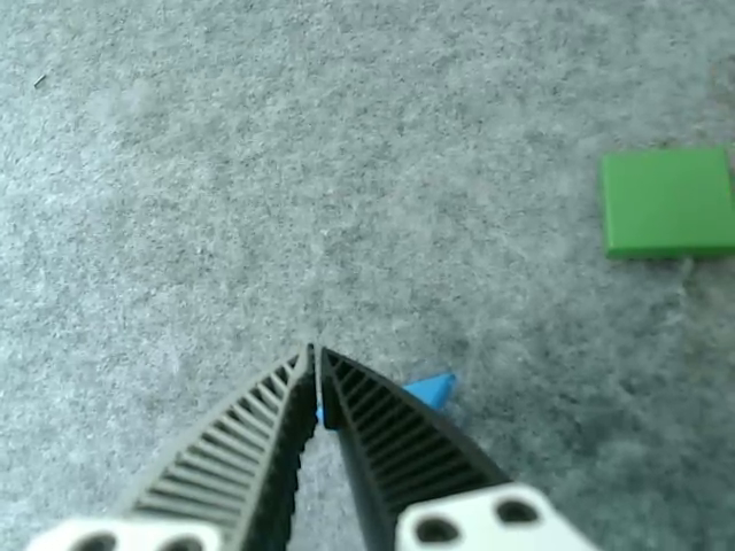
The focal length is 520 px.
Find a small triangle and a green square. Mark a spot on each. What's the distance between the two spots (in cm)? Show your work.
Small triangle: at (432, 390), depth ≈ 16.3 cm
Green square: at (667, 198), depth ≈ 16.1 cm
Offset across the image ≈ 9.4 cm
Depth offset = 16.3 - 16.1 = 0.2 cm
Total distance = sqrt(offset across the image^2 + depth offset^2) = sqrt(9.4^2 + 0.2^2) = 9.4 cm
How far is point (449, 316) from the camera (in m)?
0.178
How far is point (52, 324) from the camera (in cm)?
22.1
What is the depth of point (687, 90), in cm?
18.2
